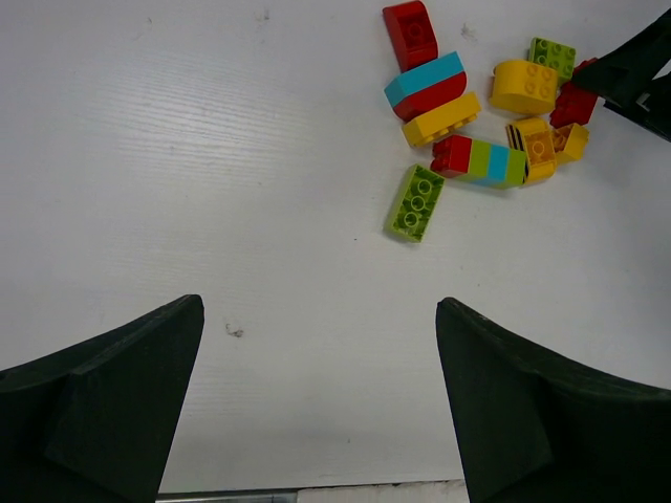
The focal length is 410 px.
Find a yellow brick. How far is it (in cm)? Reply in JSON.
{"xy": [457, 112], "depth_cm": 35.6}
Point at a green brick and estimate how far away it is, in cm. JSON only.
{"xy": [420, 189], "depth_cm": 37.2}
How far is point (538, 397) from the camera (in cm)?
7.4
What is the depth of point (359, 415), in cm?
37.3
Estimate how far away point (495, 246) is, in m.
0.401
